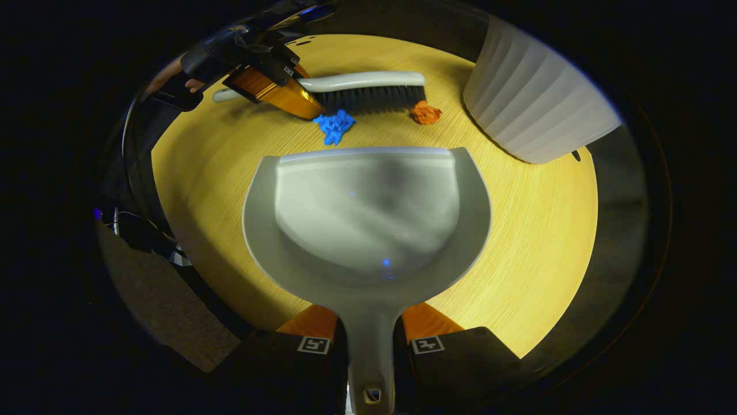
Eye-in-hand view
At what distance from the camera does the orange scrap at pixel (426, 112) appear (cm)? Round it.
19 centimetres
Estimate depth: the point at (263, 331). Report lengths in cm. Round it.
6 centimetres
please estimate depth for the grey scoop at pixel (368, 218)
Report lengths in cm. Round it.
17 centimetres
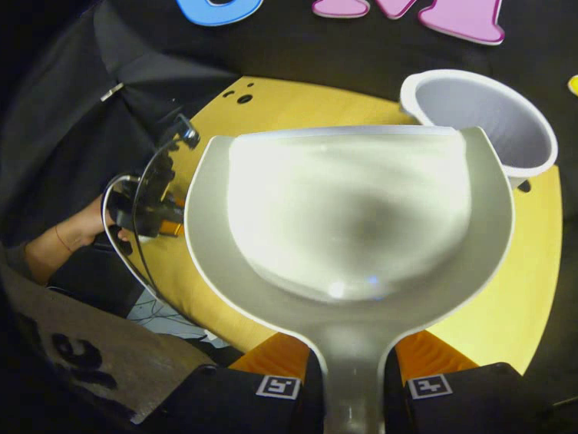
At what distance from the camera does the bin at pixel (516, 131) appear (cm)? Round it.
25 centimetres
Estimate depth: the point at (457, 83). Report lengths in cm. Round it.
26 centimetres
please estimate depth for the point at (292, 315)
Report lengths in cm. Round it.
13 centimetres
